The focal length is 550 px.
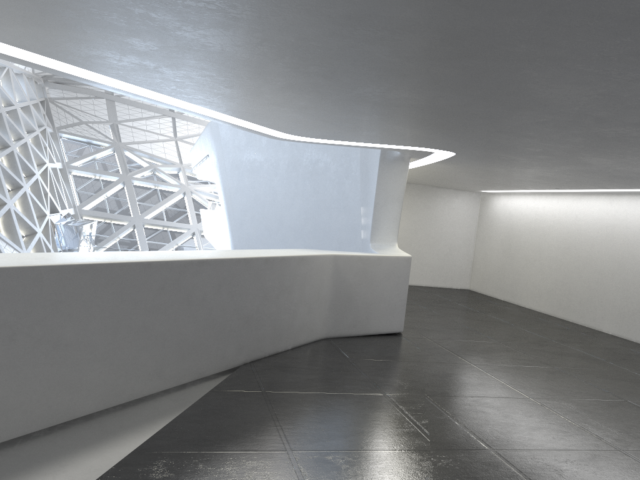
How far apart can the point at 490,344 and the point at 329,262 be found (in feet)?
13.8

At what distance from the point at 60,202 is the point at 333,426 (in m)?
42.0

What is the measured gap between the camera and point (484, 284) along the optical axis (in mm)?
21028

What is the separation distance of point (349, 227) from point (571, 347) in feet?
22.8

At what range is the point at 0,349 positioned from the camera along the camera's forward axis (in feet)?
16.8

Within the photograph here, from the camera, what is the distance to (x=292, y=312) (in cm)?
966

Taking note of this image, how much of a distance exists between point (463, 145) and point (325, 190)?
8355 mm

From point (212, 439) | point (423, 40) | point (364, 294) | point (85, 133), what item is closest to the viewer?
point (423, 40)

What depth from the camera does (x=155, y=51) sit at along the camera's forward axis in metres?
5.20

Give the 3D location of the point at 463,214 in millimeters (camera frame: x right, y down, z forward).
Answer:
(5616, -1015, 21700)

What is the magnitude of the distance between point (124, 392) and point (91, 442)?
928 millimetres

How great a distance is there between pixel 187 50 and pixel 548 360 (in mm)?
9343

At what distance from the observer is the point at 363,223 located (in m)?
15.8

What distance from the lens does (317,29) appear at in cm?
427

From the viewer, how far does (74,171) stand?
47799mm

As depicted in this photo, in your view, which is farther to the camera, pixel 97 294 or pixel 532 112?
pixel 532 112

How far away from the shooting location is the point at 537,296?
18.1m

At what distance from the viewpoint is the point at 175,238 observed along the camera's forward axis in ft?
159

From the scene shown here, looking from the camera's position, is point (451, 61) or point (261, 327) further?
point (261, 327)

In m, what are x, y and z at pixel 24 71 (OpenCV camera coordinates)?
(-22.77, -12.98, 42.73)

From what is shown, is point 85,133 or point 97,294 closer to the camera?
point 97,294

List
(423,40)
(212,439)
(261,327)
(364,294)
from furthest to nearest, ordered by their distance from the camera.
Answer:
(364,294)
(261,327)
(212,439)
(423,40)

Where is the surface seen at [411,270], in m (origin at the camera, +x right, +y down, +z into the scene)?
(3.52, 1.19, 21.29)
